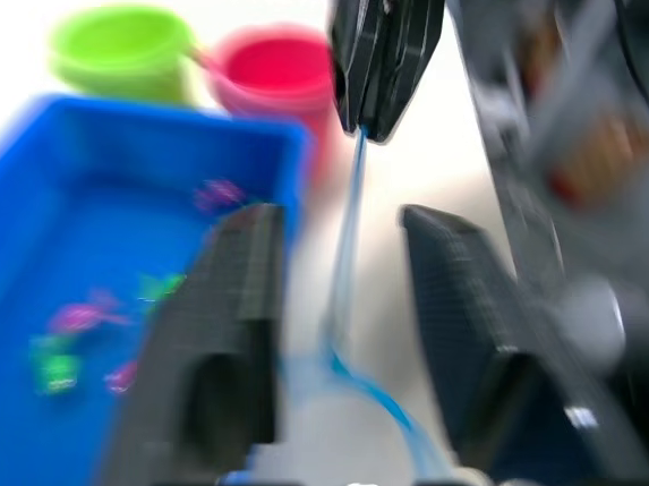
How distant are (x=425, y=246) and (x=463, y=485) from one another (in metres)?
0.042

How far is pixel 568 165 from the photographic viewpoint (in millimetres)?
1090

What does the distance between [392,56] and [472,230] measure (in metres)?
0.054

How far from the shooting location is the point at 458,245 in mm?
70

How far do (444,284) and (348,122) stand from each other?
0.190 ft

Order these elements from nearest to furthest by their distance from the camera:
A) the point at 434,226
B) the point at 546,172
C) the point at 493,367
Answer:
the point at 493,367
the point at 434,226
the point at 546,172

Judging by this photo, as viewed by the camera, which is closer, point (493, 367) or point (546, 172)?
point (493, 367)

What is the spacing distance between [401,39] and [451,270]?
6.6cm

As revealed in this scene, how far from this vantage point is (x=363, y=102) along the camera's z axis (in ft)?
0.360

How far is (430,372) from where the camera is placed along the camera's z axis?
0.249 ft

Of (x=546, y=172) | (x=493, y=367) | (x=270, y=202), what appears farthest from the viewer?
(x=546, y=172)

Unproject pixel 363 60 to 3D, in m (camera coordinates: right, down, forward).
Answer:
(0.009, -0.043, 0.105)

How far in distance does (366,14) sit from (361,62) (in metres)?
0.011

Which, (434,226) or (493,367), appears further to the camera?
(434,226)

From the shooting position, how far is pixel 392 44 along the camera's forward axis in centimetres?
10.8

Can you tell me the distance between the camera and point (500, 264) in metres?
0.068

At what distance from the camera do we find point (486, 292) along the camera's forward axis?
0.061 meters

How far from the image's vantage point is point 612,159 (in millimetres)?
1000

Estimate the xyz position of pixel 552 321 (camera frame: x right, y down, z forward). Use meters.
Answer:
(0.031, 0.011, 0.061)

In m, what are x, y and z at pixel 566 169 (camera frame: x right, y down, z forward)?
(0.597, -0.181, 1.095)

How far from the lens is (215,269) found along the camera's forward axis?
0.064 meters

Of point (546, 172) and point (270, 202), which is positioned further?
point (546, 172)

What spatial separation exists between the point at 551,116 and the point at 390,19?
1.194m
